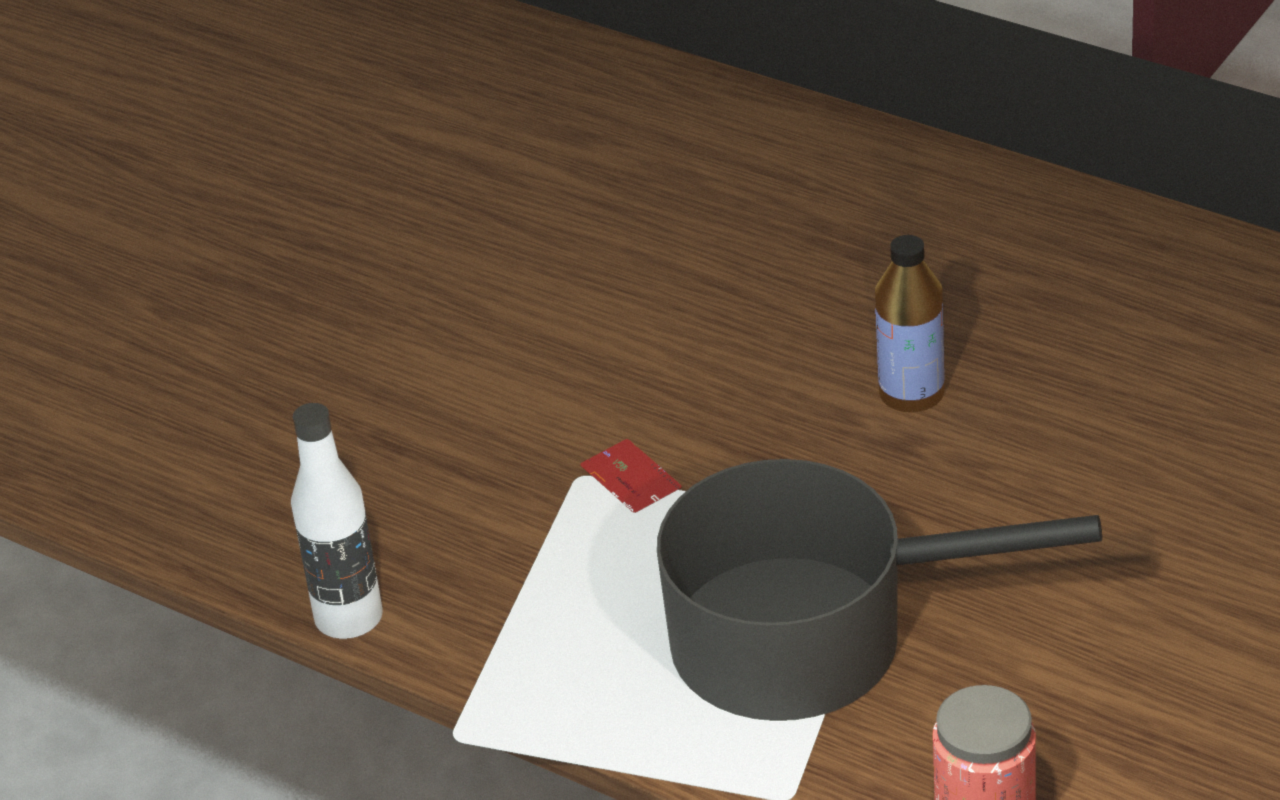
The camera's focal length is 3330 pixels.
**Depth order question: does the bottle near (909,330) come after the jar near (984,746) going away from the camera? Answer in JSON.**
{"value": true}

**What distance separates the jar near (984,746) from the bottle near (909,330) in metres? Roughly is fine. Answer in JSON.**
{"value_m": 0.5}

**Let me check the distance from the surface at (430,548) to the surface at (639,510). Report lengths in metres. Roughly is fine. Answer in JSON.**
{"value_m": 0.2}

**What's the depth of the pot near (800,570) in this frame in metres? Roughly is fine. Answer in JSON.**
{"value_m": 2.9}

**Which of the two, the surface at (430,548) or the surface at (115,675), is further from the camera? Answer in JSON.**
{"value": "surface at (115,675)"}

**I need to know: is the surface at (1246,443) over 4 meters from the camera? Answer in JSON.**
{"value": false}

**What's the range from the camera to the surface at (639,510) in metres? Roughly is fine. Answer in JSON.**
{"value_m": 3.0}

